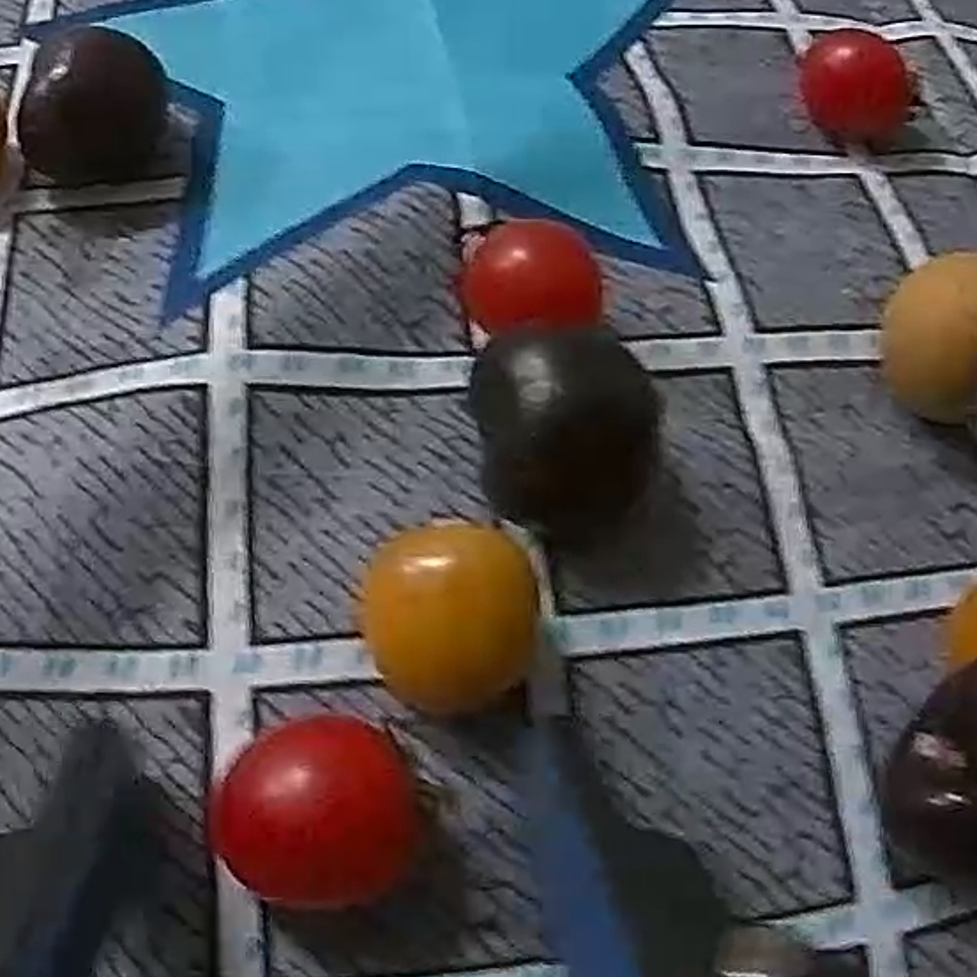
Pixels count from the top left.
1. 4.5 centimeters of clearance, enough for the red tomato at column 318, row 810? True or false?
True.
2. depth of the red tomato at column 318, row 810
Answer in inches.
4.2
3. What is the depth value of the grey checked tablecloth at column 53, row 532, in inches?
5.6
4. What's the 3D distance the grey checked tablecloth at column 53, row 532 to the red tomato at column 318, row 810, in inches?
2.2
